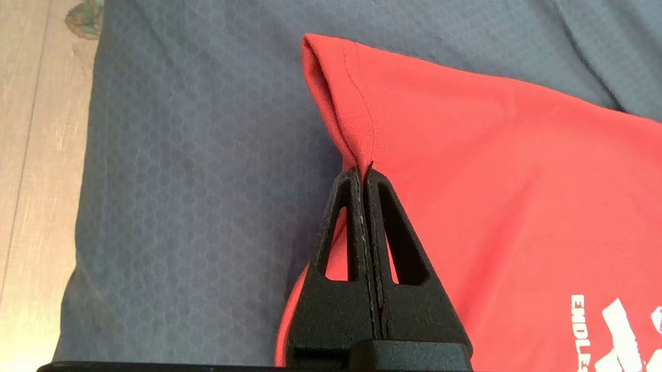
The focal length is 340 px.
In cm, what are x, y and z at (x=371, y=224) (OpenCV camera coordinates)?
(1.1, 1.0, 9.7)

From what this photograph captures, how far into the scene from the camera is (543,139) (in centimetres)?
21.2

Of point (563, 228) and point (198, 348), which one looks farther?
point (563, 228)

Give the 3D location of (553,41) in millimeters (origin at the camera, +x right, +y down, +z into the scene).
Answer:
(163, -109, 246)

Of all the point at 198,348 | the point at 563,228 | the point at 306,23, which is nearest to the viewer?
the point at 198,348

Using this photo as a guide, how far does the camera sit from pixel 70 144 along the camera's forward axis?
2.138 ft

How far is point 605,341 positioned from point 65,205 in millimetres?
813

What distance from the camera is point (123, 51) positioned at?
0.178 meters

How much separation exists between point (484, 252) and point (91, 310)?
211mm

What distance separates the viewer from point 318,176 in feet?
0.588

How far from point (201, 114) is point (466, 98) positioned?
0.466ft

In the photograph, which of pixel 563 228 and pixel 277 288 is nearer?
pixel 277 288

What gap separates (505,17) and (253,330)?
0.258 m

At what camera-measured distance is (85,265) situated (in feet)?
0.561

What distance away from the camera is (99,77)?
18.3 cm

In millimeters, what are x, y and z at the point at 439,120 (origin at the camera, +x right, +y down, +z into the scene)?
(57, -36, 177)

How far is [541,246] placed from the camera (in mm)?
206

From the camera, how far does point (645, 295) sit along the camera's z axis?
229mm

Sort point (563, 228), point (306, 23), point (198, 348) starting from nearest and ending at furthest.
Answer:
point (198, 348), point (306, 23), point (563, 228)

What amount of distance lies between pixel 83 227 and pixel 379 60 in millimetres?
174

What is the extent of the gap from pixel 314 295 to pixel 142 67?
0.531 ft

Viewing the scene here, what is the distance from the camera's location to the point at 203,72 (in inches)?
6.85
